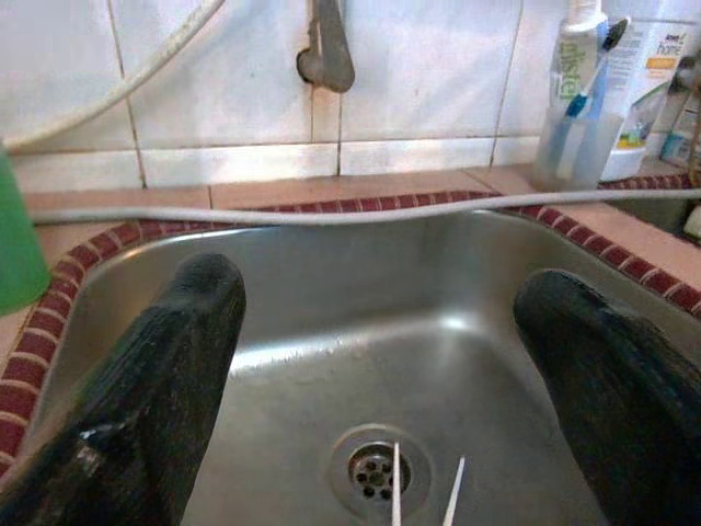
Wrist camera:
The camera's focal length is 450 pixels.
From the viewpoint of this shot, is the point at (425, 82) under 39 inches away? Yes.
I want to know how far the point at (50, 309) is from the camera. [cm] Approx. 25.6 centimeters.
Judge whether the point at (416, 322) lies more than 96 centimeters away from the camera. No.
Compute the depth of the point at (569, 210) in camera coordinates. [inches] Approx. 16.5 inches.
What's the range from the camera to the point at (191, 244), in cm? Approx. 35.8 centimeters.
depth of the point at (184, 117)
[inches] Approx. 15.5 inches.
